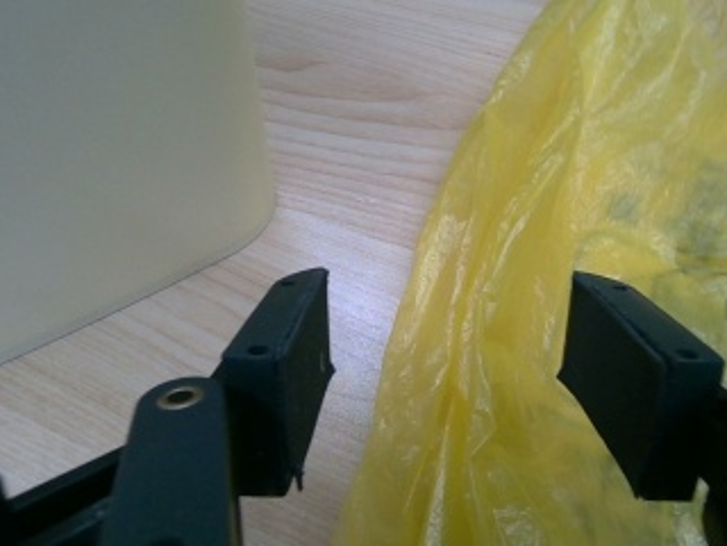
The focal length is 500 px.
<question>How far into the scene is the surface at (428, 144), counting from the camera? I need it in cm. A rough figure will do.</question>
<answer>19 centimetres</answer>
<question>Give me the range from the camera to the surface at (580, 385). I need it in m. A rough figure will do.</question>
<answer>0.09 metres</answer>
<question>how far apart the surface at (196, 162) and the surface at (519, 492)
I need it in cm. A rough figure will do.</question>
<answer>12 centimetres</answer>
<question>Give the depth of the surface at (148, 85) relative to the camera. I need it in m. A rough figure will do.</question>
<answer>0.11 metres</answer>
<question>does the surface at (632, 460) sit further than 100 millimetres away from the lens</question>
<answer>no</answer>
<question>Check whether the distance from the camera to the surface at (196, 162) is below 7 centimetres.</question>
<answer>no</answer>
